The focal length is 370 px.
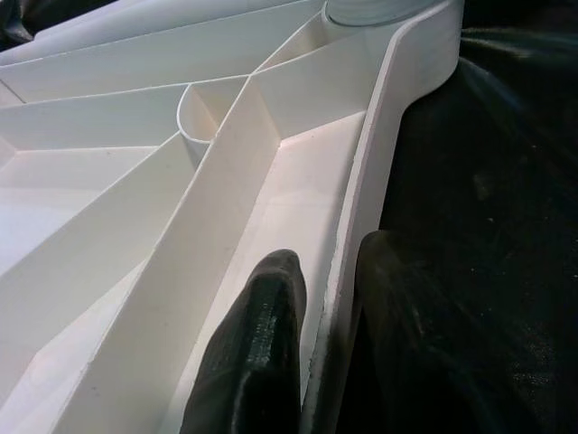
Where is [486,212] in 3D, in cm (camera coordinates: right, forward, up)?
(6.8, 12.7, 0.2)

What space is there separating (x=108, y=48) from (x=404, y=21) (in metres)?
0.200

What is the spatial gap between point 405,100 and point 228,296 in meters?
0.114

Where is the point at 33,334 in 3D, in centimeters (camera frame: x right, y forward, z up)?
(-10.8, 15.2, -4.8)

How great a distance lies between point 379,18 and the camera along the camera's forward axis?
6.16 inches

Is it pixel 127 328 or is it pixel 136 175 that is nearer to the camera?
pixel 127 328

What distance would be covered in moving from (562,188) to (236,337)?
0.121 meters

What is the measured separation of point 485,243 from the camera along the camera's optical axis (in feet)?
0.394

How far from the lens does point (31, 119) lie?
0.853ft

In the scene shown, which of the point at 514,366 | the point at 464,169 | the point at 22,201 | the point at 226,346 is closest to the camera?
the point at 226,346

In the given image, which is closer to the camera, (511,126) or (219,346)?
(219,346)

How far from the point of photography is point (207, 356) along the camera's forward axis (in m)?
0.067

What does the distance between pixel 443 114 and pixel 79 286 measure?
18.0cm

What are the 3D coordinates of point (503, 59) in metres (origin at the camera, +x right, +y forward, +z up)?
(0.102, 0.176, 0.077)

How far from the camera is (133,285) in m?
0.109

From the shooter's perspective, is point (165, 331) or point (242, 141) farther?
point (242, 141)

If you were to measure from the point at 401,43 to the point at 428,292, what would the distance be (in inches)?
4.59

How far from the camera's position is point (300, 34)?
0.174 metres

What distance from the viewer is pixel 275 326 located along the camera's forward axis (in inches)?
2.58

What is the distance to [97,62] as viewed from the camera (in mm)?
255

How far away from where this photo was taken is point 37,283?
14.7 cm

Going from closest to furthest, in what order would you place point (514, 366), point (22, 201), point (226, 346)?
point (226, 346), point (514, 366), point (22, 201)

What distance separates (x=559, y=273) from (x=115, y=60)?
0.900 ft
